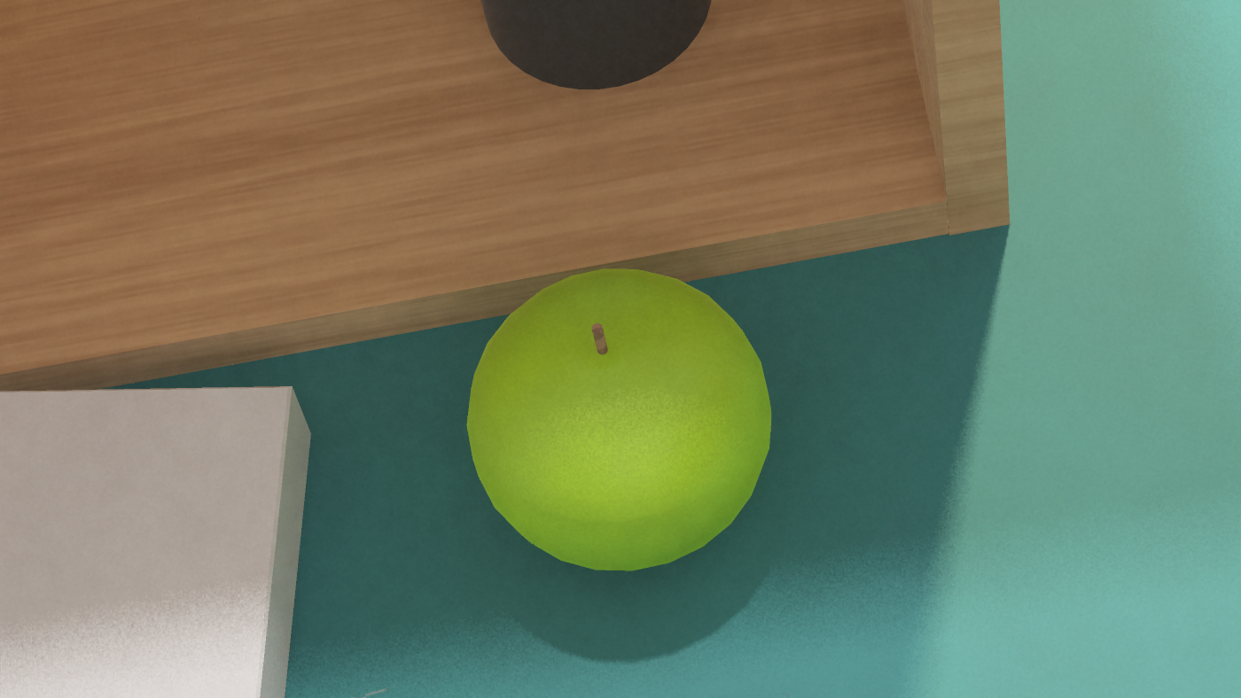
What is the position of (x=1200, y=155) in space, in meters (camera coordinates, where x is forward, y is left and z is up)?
(0.921, -0.147, 0.049)

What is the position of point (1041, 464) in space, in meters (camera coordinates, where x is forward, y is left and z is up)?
(0.882, -0.102, -0.028)

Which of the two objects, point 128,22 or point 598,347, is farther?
point 128,22

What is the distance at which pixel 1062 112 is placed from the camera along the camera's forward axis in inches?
36.69

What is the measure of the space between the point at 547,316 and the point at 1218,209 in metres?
0.182

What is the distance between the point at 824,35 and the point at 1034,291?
0.287ft

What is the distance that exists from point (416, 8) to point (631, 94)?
65 mm

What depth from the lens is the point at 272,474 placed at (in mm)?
876

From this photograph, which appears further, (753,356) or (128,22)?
(128,22)

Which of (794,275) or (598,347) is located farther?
(794,275)

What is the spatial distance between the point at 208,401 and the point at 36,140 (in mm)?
102

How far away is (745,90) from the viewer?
0.928 meters

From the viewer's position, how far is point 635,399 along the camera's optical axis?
830 mm

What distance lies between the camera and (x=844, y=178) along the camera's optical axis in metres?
0.911

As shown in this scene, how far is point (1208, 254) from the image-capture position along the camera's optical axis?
906 mm

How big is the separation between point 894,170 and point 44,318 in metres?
0.217

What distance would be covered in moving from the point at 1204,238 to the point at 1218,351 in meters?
0.032

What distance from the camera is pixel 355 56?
0.948m

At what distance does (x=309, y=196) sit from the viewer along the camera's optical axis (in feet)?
3.043

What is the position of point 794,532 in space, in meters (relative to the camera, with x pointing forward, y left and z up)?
(0.881, -0.042, -0.045)

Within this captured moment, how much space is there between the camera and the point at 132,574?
867mm
